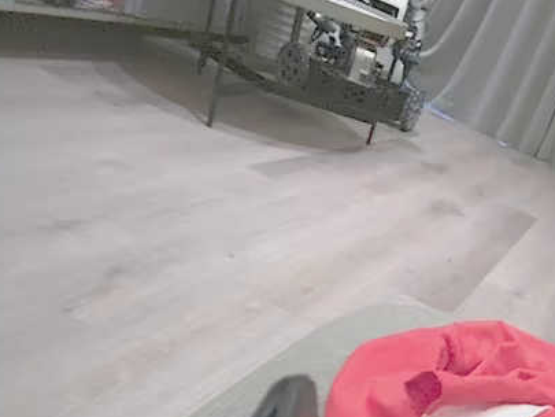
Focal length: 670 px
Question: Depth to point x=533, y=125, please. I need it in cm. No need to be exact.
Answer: About 368 centimetres.

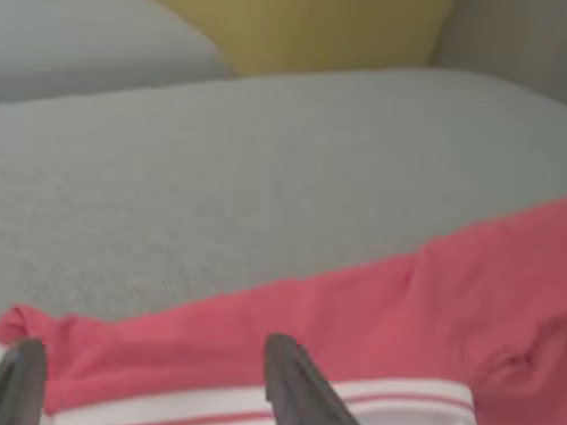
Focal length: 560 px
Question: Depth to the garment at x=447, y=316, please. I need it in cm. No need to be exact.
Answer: About 25 centimetres.

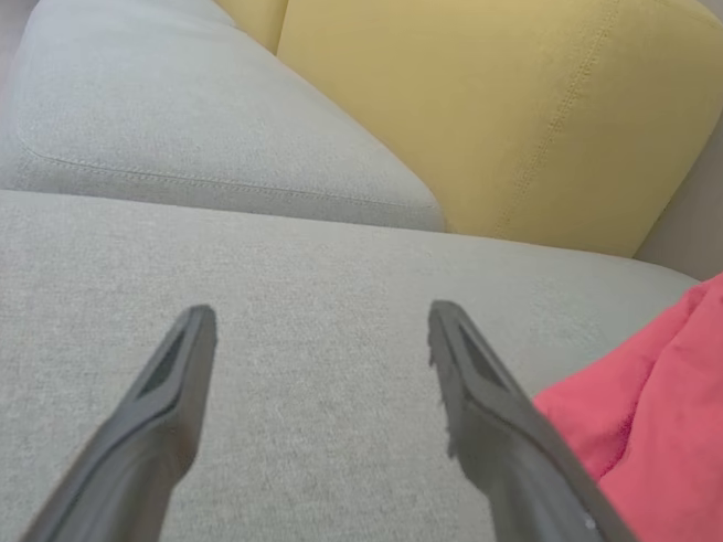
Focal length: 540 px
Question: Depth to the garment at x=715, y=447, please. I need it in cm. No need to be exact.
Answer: About 24 centimetres.

